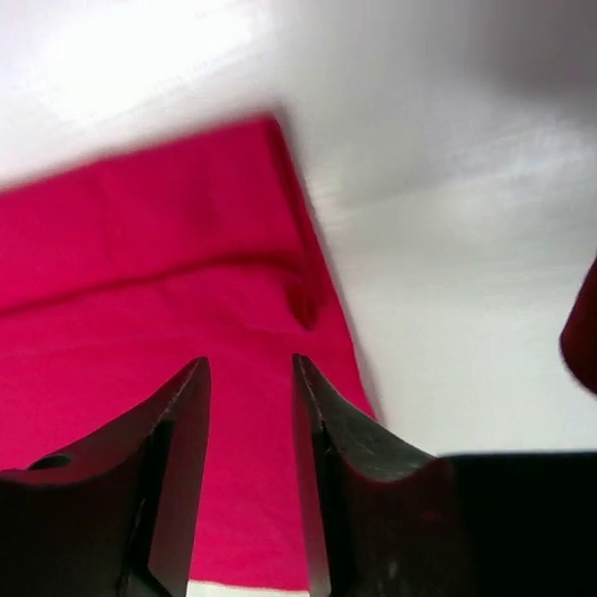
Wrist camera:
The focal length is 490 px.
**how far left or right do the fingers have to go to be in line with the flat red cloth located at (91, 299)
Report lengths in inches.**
Left 3.0 inches.

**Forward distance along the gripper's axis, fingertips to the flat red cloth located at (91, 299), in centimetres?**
About 6.7 centimetres.

